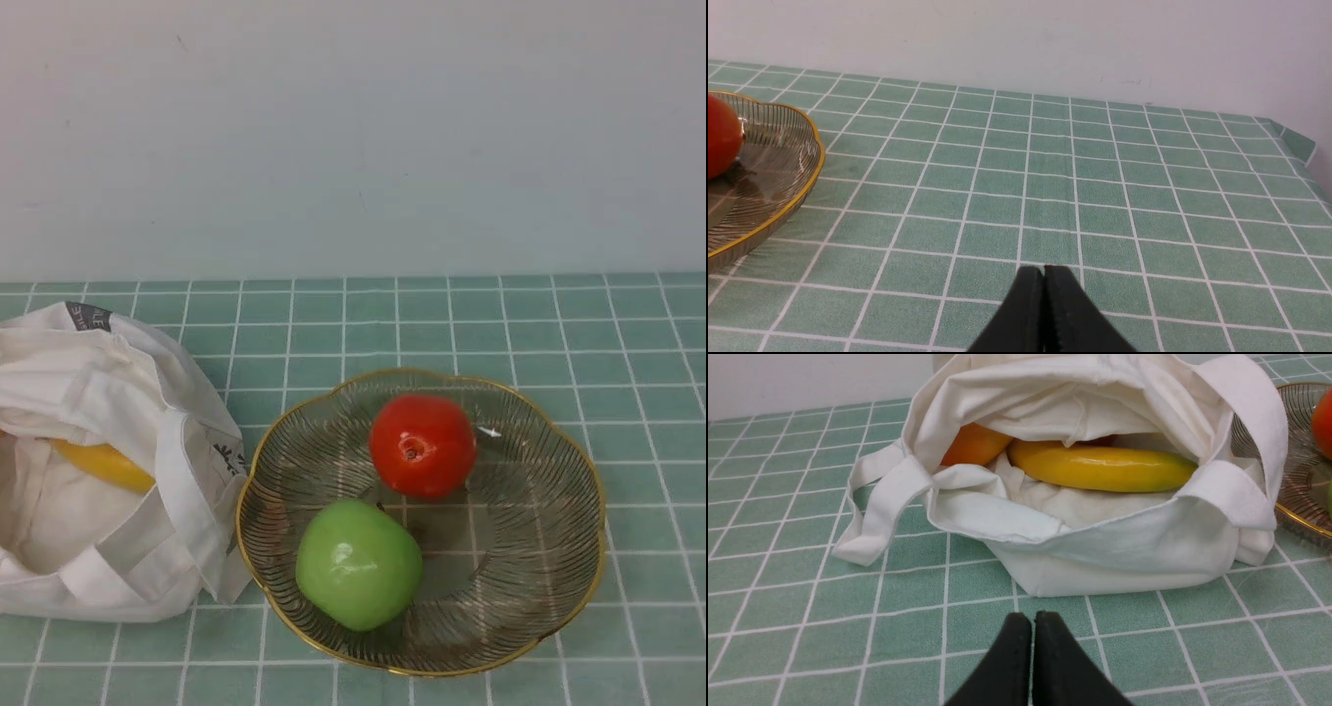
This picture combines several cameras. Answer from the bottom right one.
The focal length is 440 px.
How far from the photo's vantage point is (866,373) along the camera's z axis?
52.9 cm

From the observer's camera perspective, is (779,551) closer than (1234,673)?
No

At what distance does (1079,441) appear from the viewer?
0.337 m

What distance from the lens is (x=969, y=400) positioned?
0.975 feet

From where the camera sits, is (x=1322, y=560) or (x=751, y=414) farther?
(x=751, y=414)

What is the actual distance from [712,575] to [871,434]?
219 millimetres

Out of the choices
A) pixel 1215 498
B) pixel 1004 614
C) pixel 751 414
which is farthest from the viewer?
pixel 751 414

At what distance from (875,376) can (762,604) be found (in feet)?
1.050

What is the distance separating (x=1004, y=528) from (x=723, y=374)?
0.442 m

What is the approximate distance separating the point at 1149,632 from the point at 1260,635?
0.066 metres

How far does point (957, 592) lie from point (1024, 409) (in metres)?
0.133

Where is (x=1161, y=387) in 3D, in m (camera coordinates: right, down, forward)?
(0.087, -0.088, 0.275)

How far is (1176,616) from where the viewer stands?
11.18 inches

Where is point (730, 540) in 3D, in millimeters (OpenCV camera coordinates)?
(-238, 9, 369)

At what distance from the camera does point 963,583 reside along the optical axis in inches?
12.47

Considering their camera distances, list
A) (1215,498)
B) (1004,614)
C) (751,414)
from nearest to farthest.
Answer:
(1215,498), (1004,614), (751,414)

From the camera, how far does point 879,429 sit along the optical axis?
50.1 centimetres

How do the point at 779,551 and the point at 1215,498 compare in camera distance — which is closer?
the point at 1215,498

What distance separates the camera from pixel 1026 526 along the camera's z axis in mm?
266

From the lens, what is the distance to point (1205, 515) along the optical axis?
0.804ft

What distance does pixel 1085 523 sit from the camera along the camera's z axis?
322mm

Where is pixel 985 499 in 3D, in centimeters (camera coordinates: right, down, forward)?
(-2.2, -2.0, 28.9)

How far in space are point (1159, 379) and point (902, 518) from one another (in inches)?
8.97
